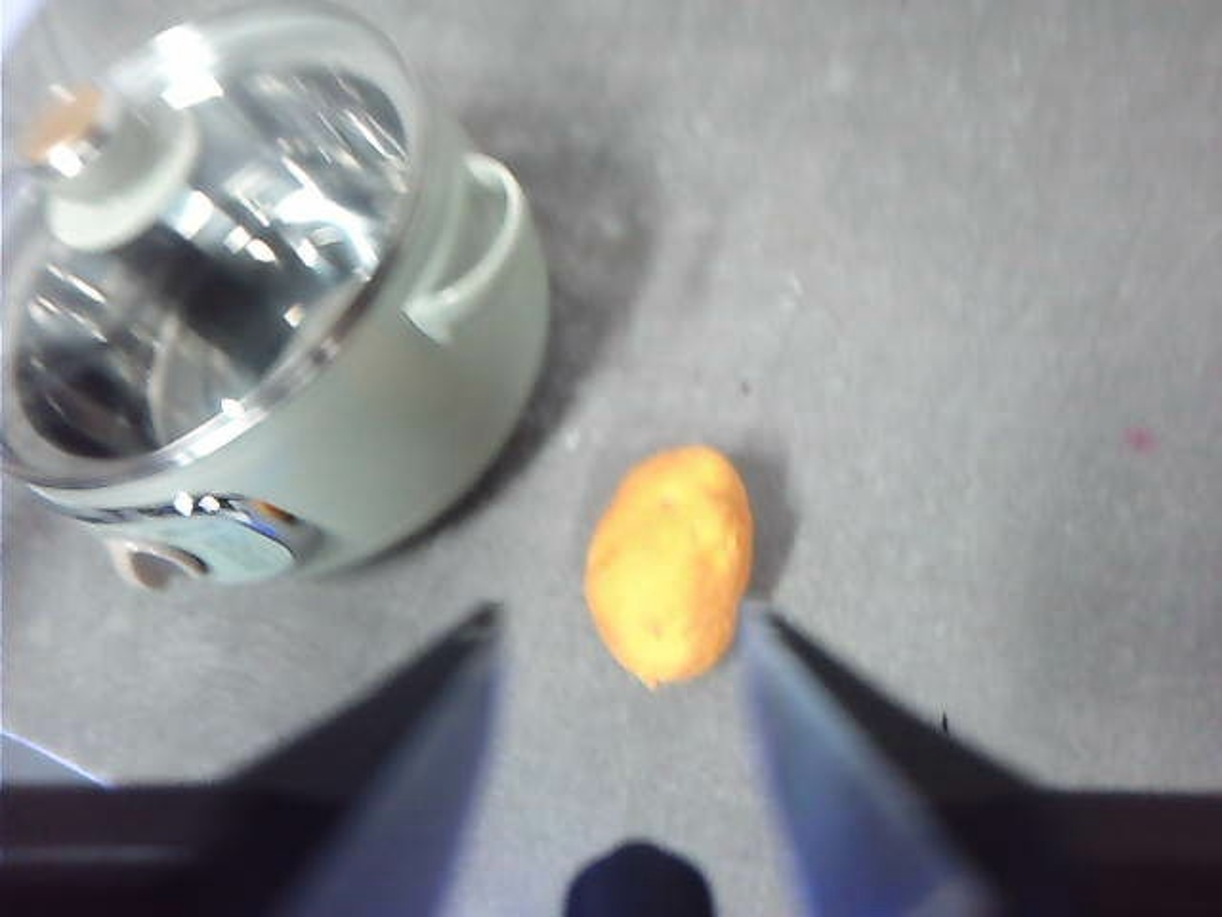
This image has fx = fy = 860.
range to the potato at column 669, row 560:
32.0 centimetres
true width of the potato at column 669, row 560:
6.6 centimetres
